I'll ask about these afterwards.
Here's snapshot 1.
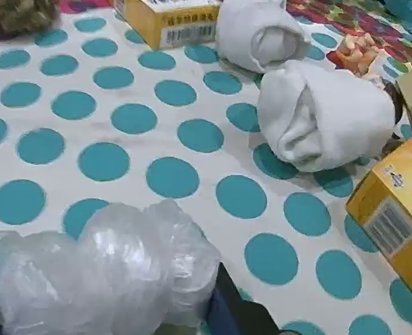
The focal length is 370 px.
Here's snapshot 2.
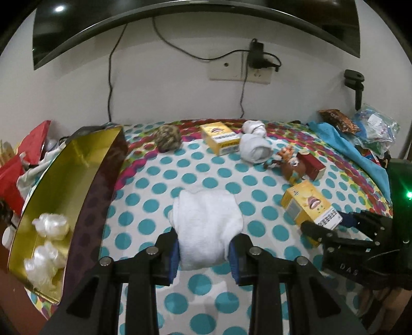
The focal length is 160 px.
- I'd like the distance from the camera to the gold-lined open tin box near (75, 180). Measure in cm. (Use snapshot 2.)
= 25.1
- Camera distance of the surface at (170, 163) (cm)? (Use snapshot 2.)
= 28.4
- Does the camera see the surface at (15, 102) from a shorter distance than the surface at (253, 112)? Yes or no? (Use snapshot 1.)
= yes
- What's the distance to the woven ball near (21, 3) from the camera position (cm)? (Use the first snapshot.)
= 20.3
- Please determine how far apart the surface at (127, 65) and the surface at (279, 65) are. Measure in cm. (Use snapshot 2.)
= 40.6
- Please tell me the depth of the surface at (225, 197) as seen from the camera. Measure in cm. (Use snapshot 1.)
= 16.8
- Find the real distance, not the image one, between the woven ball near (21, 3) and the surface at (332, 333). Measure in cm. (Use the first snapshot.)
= 25.7
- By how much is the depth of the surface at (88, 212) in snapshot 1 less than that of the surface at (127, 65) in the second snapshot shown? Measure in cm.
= 16.1
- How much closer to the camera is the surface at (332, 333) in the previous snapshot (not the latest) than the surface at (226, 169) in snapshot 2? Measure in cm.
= 13.6
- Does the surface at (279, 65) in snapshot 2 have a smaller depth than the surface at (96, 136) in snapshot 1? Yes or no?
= no
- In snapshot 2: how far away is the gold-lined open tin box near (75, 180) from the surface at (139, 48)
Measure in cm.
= 35.6
